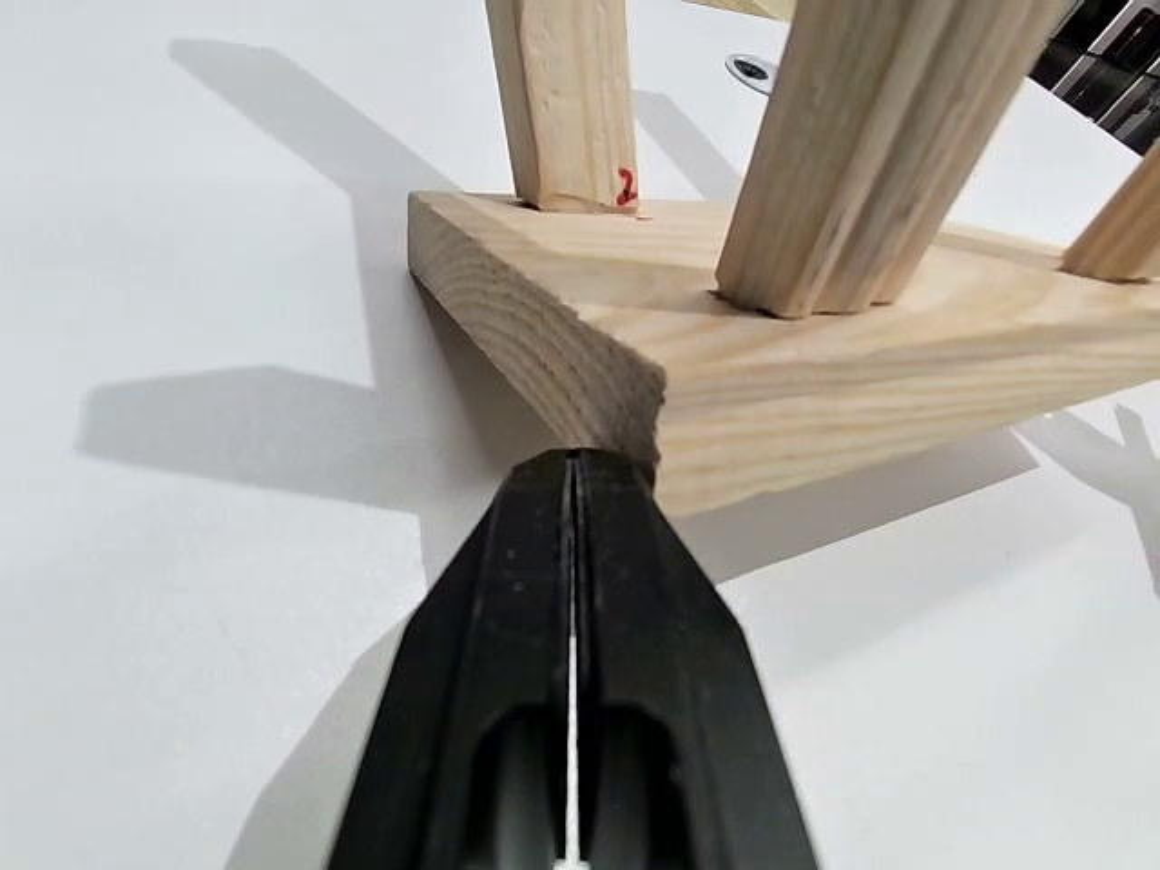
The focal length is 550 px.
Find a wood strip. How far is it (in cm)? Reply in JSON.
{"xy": [562, 49], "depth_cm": 14.1}
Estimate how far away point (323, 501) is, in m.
0.13
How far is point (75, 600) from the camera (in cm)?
10.5
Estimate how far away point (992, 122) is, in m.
0.09
